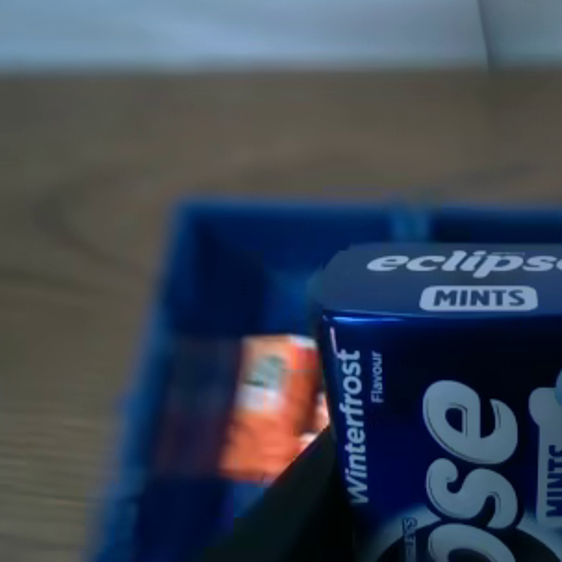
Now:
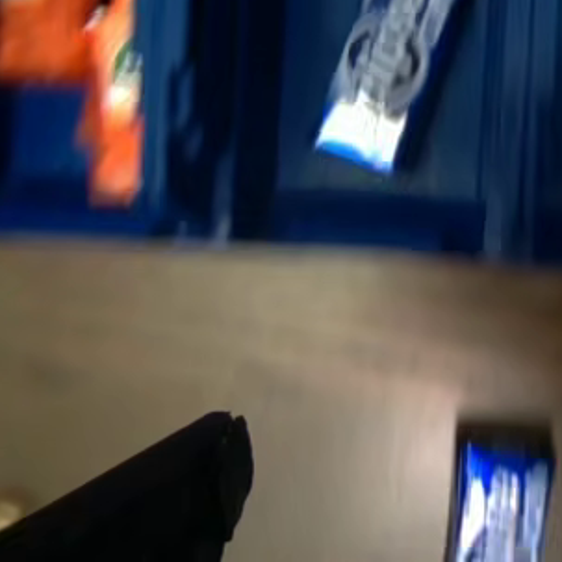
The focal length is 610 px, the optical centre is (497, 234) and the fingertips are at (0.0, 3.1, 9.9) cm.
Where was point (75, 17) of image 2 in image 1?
[294, 428]
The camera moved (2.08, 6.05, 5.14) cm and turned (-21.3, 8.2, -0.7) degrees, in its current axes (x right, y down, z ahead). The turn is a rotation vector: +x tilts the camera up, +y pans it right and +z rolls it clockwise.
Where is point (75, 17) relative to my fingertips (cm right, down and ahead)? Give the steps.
Match in image 1: (294, 428)
Lens distortion: small
With the camera's turn undone = (294, 428) rotated by (21.3, -8.2, 0.7) degrees = (202, 196)
Shift in y = 196 - 17 = 179 px
Pixels from centre = 196 - 234 = -38 px
Depth = (focal length * move down - pixels from centre * move ahead) / shift = (610 * 6.05 - (-38) * 5.14) / 179 = (3690.5 - (-195.32)) / 179 = 3885.82 / 179 = 21.7 cm
Right of the camera ~ -15.2 cm
Down from the camera ~ -7.8 cm
Offset = (right, down, depth) - fingertips = (-15.2, -7.8, 21.7) - (0.0, 3.1, 9.9) = (-15.2, -10.9, 11.8) cm
Between the fingers? no
